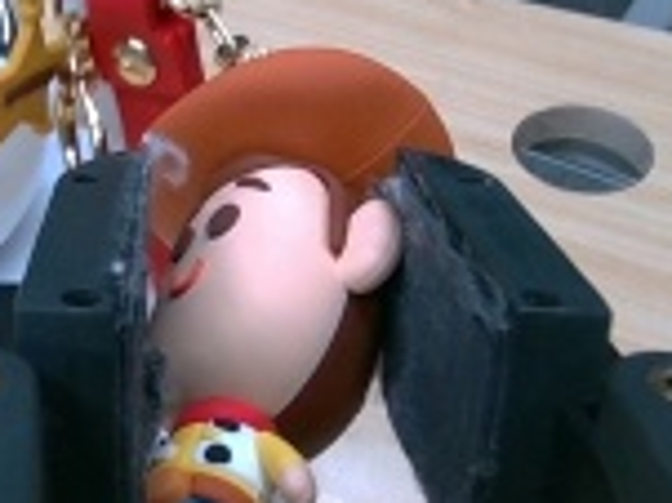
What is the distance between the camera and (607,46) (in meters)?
0.42

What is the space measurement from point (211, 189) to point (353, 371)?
2.6cm

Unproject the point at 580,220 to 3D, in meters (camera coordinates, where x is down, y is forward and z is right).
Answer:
(-0.011, 0.351, 0.083)

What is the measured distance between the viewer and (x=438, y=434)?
0.09m

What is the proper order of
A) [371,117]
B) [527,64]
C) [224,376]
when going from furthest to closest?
[527,64], [371,117], [224,376]

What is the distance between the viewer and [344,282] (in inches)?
3.92

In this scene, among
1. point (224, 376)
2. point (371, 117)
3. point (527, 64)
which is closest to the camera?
point (224, 376)

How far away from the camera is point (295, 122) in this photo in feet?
0.37

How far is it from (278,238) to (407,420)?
0.87 inches

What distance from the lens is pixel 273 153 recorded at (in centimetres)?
11.3

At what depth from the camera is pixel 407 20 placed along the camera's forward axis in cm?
43.4

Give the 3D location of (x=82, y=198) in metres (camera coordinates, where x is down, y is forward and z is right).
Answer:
(-0.005, 0.089, -0.024)

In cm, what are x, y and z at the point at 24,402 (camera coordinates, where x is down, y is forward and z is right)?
(1.0, 6.5, -2.2)

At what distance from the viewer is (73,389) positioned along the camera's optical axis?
0.239ft

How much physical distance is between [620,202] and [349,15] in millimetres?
152

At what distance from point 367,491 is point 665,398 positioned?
0.707 ft

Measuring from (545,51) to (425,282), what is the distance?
1.123ft

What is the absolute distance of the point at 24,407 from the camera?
6.5cm

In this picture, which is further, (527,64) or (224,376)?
(527,64)

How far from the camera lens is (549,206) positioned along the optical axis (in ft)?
1.16
